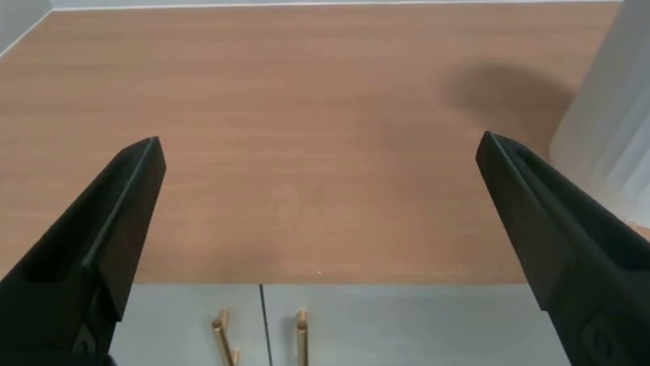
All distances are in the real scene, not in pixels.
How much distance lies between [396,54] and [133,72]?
0.396 m

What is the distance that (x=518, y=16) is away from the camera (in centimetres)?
78.0

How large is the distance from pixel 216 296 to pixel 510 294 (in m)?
0.268

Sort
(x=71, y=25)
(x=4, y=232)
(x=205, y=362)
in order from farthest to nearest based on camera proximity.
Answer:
(x=71, y=25), (x=205, y=362), (x=4, y=232)

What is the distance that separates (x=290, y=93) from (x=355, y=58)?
0.146 metres

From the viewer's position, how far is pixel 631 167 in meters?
0.384

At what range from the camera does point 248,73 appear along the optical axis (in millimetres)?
594

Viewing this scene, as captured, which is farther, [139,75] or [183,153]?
[139,75]

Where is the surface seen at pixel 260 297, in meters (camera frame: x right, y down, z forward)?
(-0.058, 0.102, 0.379)

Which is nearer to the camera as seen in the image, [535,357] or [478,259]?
[478,259]

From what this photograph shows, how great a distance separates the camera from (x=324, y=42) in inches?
26.82

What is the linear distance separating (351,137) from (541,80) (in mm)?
308

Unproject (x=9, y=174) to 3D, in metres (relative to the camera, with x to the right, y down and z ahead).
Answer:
(-0.333, -0.009, 0.416)

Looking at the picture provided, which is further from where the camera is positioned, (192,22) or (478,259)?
(192,22)

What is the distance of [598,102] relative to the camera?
39.4cm

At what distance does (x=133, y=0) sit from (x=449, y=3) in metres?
0.612

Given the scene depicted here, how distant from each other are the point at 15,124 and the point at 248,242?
354 millimetres

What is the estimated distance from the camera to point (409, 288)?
38.1 cm

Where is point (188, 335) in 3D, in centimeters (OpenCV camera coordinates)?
(-14.0, 15.6, 42.7)

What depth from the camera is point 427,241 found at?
1.250 feet

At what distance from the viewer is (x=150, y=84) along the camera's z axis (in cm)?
56.2

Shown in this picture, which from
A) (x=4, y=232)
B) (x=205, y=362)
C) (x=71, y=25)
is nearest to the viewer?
(x=4, y=232)

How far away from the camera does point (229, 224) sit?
38.2 cm
